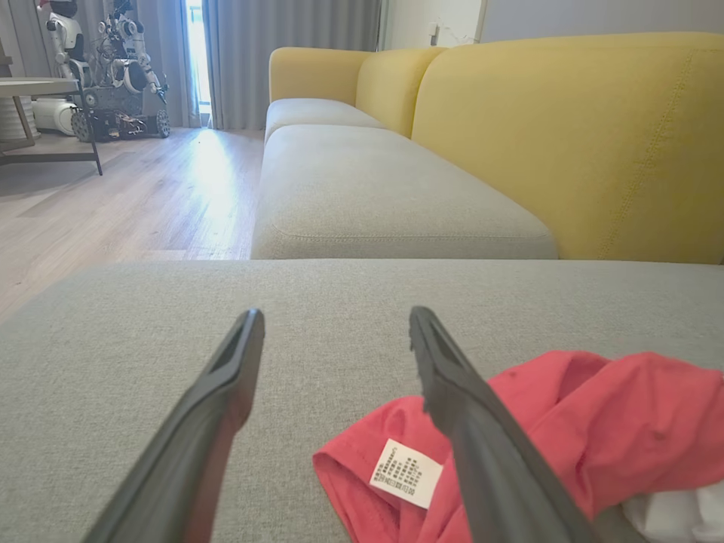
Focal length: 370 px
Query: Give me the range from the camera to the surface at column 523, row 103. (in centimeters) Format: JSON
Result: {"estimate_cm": 89.0}
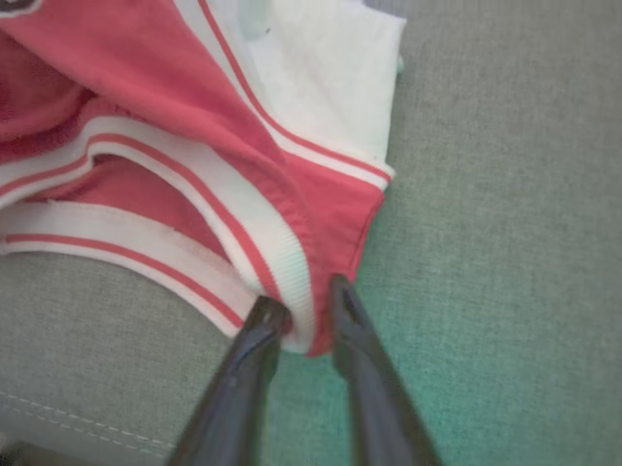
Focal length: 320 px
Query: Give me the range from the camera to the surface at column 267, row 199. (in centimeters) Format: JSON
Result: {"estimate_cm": 10.3}
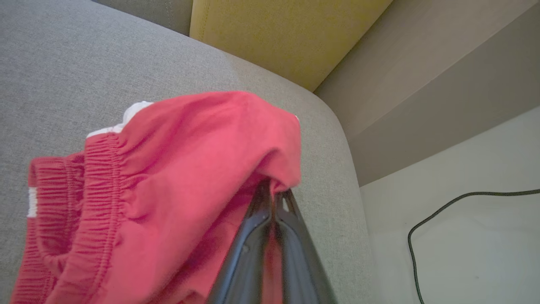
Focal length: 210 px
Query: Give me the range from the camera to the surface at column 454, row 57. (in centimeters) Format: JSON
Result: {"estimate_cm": 26.5}
